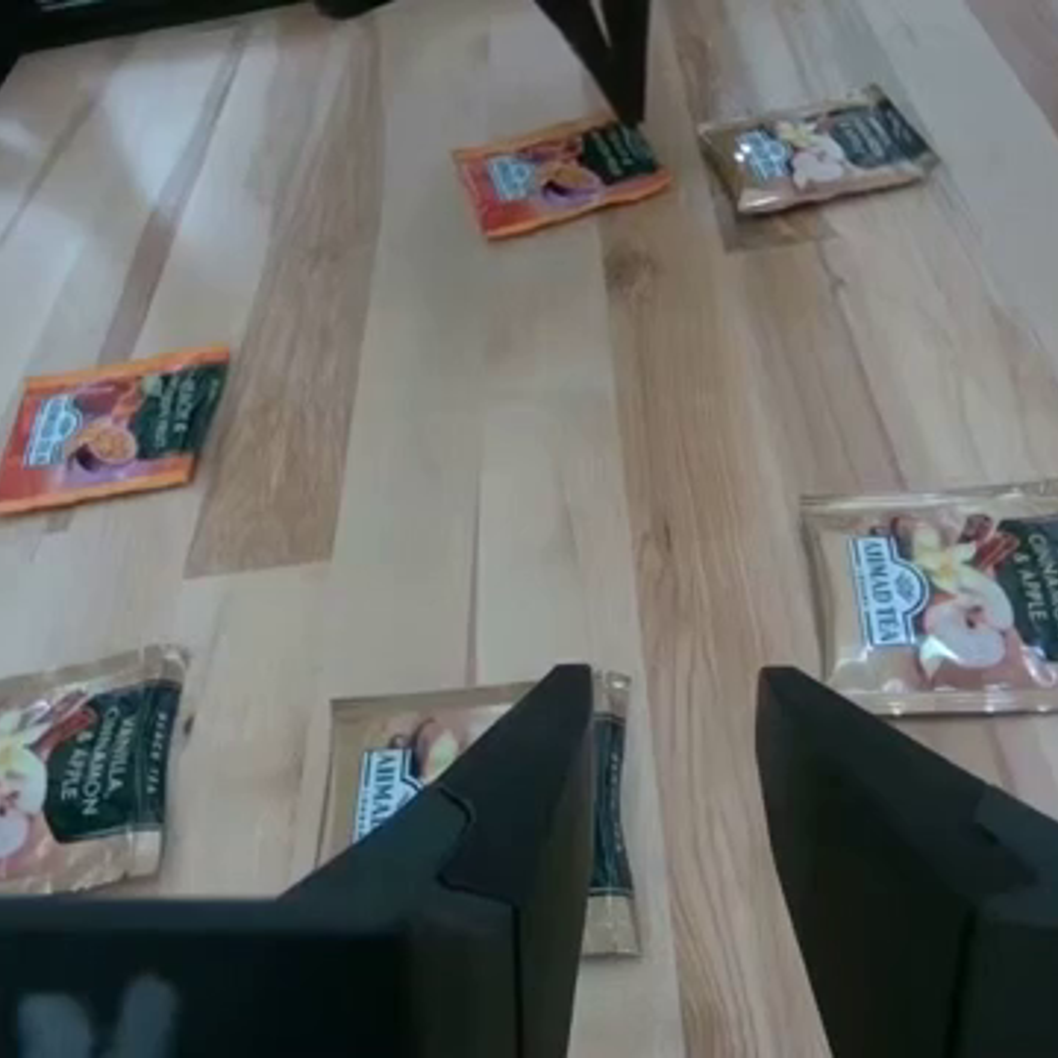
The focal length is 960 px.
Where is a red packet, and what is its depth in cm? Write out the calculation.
Pixel: (577, 166)
Opposite edges: (472, 196), (649, 152)
Apparent size = sqrt((649 - 472)^2 + (196 - 152)^2) = 182 px
Physical size ≈ 7.3 cm
Distance = focal length * physical size / apparent size = 960 * 7.3 / 182 = 38.5 cm
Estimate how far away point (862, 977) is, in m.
0.076
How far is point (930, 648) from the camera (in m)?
0.229
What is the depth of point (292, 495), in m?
0.296
